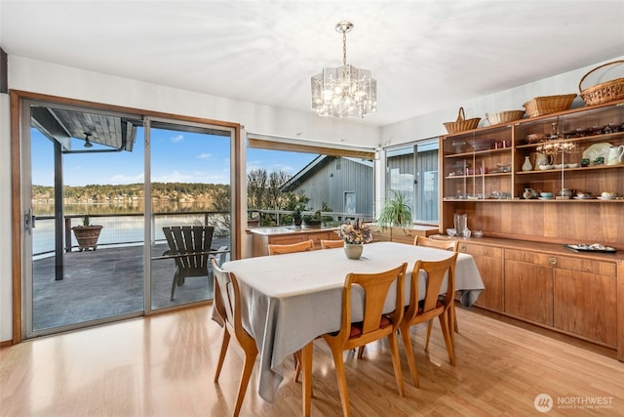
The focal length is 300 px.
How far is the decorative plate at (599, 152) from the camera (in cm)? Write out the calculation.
Edges: (583, 151), (609, 152)
Physical size: about 25.5 cm
Size in pixels = sqrt((609 - 583)^2 + (152 - 151)^2) = 26 px
Distance = focal length * physical size / size in pixels = 300 * 25.5 / 26 = 294.2 cm
